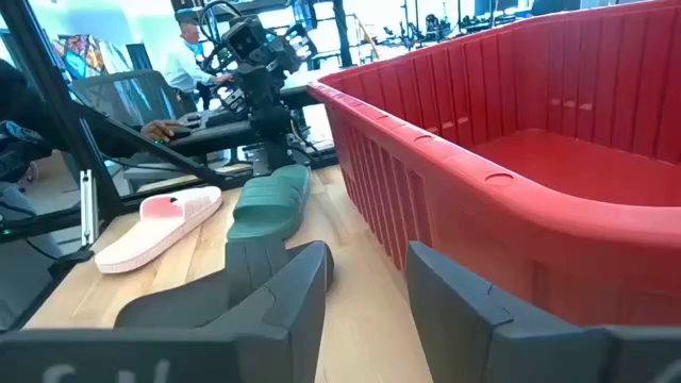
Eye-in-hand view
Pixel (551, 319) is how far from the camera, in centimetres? Approximately 6.0 centimetres
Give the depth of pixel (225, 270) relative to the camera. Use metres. Approximately 0.419 metres
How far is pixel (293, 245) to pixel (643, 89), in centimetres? Approximately 53.5 centimetres
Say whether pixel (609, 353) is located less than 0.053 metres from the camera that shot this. Yes
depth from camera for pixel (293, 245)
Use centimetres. Approximately 49.7 centimetres
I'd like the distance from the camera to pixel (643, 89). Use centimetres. Approximately 47.6 centimetres
